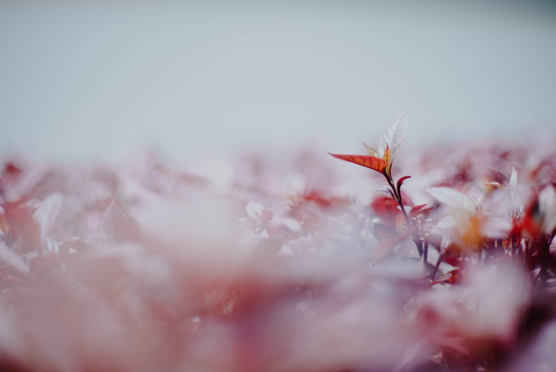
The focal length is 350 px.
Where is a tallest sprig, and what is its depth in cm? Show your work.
Position in the image: (385, 166)
Endpoints: (386, 127), (425, 263)
Size in pixels = sqrt((425 - 386)^2 + (263 - 127)^2) = 141 px
Physical size ≈ 9.6 cm
Depth = focal length * physical size / size in pixels = 350 * 9.6 / 141 = 23.8 cm
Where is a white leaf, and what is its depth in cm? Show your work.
Position in the image: (395, 135)
Endpoints: (381, 157), (406, 109)
Size in pixels = sqrt((406 - 381)^2 + (157 - 109)^2) = 54 px
Physical size ≈ 3.7 cm
Depth = focal length * physical size / size in pixels = 350 * 3.7 / 54 = 24.0 cm
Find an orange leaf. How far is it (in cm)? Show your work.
Position in the image: (364, 161)
Endpoints: (328, 152), (386, 166)
Size in pixels = sqrt((386 - 328)^2 + (166 - 152)^2) = 60 px
Physical size ≈ 3.9 cm
Depth = focal length * physical size / size in pixels = 350 * 3.9 / 60 = 22.8 cm
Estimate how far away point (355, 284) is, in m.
0.20
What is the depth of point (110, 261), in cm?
17.9
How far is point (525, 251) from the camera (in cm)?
23.0
